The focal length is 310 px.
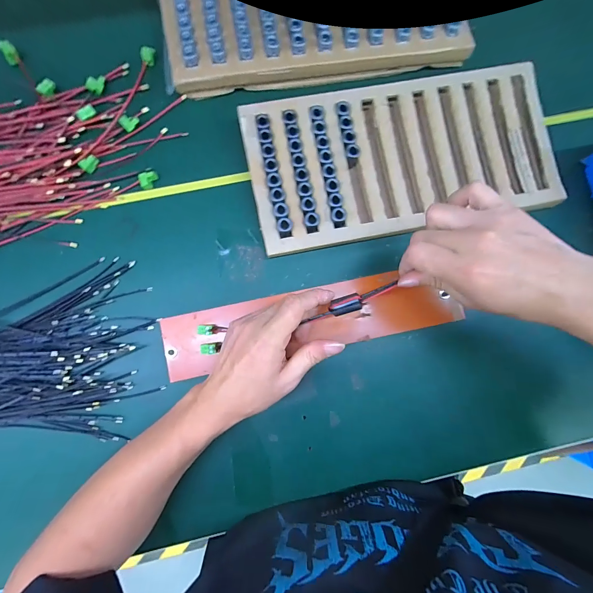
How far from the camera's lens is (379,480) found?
352mm

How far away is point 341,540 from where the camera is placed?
9.81 inches

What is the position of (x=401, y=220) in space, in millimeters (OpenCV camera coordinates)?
(121, -87, 351)

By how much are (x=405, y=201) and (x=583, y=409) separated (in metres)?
0.328

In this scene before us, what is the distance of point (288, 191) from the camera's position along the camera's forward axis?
347mm

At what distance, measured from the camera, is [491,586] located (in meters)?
0.204

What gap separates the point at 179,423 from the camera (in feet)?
0.955

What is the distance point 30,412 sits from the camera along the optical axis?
12.87 inches

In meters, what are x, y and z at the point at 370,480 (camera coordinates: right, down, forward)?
(0.085, 0.212, 0.352)

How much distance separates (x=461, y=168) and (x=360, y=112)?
0.452 feet

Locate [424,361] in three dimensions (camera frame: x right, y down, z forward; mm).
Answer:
(158, 80, 377)

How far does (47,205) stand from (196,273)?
0.188 m

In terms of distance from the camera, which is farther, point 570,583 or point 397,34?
point 397,34

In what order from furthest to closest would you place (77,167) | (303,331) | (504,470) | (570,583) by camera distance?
(504,470), (77,167), (303,331), (570,583)

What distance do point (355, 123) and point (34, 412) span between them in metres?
0.481

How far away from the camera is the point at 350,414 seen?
1.169 feet

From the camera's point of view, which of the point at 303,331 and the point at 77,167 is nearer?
the point at 303,331

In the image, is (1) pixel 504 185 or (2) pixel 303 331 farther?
(1) pixel 504 185

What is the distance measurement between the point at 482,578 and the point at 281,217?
0.343m

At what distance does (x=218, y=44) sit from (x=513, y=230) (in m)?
0.367

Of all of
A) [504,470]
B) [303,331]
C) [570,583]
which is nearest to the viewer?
[570,583]

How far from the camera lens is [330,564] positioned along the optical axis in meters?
0.229

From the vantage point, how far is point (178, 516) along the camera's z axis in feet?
1.090
